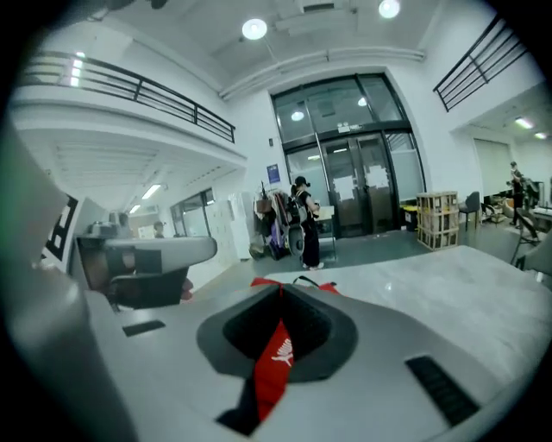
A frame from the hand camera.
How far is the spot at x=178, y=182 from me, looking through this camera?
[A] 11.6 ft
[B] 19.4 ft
A
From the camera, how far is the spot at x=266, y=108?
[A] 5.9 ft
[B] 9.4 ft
B
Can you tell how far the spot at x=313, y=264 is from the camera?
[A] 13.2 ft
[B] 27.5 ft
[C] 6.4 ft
C
